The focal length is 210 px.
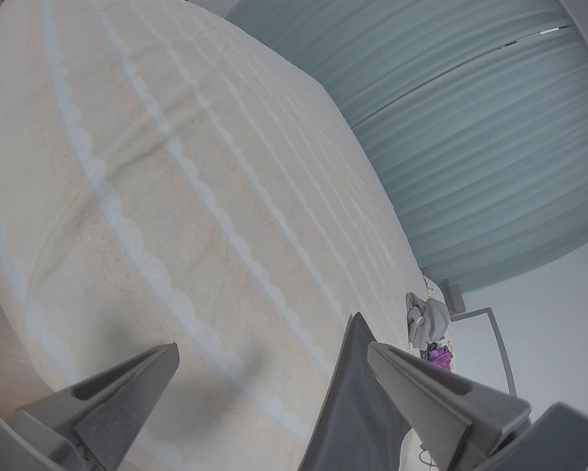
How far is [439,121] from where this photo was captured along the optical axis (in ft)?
3.873

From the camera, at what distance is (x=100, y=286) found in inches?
3.26

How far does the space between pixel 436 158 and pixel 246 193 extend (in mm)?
1605

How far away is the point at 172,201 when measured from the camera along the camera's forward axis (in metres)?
0.140

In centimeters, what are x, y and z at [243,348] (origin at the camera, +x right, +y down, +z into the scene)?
(-3.7, 8.5, 14.0)

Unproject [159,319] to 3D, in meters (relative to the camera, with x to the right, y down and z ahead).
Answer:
(-0.080, 0.050, 0.103)

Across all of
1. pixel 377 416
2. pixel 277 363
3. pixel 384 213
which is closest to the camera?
pixel 277 363

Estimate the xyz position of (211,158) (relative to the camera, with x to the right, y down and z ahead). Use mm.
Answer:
(-80, -77, 189)

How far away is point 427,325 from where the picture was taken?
0.531 meters

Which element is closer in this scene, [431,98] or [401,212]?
[431,98]

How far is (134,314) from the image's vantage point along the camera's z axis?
0.092 meters

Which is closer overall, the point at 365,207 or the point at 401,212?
the point at 365,207

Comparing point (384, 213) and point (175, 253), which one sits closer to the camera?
point (175, 253)

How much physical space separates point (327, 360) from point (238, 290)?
0.138m

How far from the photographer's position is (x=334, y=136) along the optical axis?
67.6 cm

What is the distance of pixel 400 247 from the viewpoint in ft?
2.968

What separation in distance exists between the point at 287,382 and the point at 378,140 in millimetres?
1630

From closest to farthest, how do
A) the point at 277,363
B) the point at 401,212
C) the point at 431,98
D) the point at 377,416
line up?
the point at 277,363
the point at 377,416
the point at 431,98
the point at 401,212

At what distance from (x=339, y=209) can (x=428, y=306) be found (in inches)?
19.68

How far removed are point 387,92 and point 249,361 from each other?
1.715m

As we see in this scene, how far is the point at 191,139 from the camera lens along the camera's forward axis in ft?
0.579

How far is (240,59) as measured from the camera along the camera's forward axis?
1.165ft

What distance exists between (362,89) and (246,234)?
1631mm
